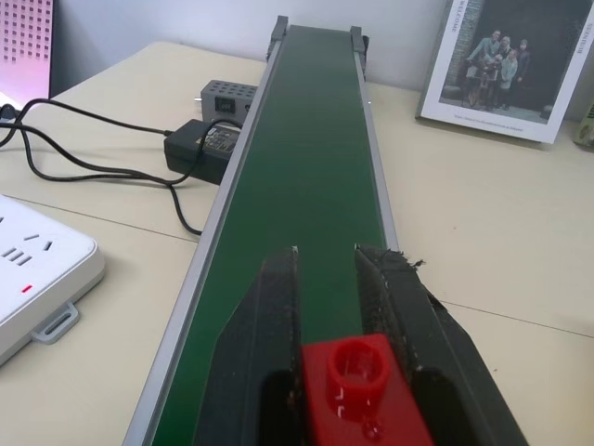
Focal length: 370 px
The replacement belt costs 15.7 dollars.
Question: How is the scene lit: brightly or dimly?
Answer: Fairly bright, even light

Question: Please determine how far apart the small red block located at [362, 391] and the white power strip located at [37, 269] are. Use cm.
Answer: ~21.8 cm

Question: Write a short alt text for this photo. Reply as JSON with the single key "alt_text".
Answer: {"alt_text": "View from a gripper above a long green conveyor belt on a pale table, with cables and a book nearby"}

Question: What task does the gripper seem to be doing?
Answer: It seems to be picking up or placing a red block at the conveyor belt.

Question: the depth at the small red block located at [362, 391] (cm)?
Answer: ~5.8 cm

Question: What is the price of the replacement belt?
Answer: The replacement belt costs 15.7 dollars.

